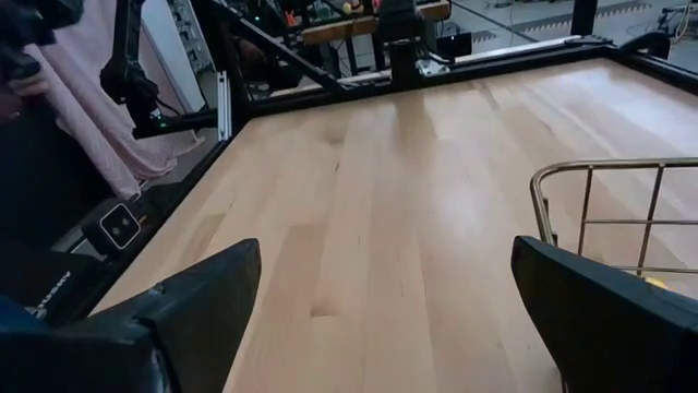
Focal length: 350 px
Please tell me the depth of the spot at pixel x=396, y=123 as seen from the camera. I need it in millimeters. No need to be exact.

610 millimetres

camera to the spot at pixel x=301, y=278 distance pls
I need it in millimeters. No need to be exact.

334 millimetres

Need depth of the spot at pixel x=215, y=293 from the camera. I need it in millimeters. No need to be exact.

76 millimetres

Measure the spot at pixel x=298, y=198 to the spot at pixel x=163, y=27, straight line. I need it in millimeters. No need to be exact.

3367 millimetres

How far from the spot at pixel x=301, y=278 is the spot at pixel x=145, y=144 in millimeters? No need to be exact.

3290 millimetres

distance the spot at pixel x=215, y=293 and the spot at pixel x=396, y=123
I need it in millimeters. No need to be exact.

564 millimetres

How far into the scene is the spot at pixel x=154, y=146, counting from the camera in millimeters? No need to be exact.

3191 millimetres

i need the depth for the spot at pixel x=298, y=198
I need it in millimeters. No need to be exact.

462 millimetres

